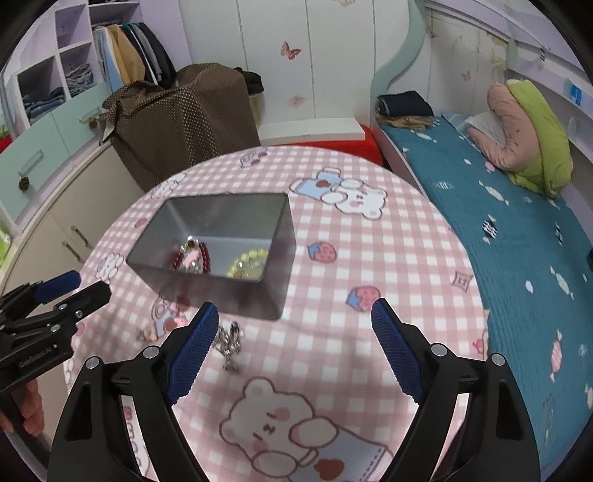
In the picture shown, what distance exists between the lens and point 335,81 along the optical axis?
1.156 metres

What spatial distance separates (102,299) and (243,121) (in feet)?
3.471

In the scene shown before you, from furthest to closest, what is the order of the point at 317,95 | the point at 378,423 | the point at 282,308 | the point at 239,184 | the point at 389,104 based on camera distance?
the point at 317,95
the point at 389,104
the point at 239,184
the point at 282,308
the point at 378,423

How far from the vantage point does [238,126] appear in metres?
0.935

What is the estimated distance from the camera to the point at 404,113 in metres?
1.031

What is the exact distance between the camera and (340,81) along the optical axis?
115.7cm

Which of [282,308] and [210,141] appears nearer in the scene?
[282,308]

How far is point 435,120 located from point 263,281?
1690 mm

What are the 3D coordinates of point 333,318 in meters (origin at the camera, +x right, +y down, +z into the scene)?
(0.035, 0.063, 0.191)

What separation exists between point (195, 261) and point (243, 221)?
0.073m

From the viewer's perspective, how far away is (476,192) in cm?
69.2

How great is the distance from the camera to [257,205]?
8.62 inches

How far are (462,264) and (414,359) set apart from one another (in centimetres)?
19.9

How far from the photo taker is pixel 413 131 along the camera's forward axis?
1.054 meters

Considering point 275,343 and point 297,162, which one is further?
point 297,162

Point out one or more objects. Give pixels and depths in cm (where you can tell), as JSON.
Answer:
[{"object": "tin", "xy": [222, 293], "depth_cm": 17.0}, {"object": "chain", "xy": [230, 343]}]

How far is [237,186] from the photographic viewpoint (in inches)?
13.54

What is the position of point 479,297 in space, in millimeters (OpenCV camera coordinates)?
(192, 52, 173)
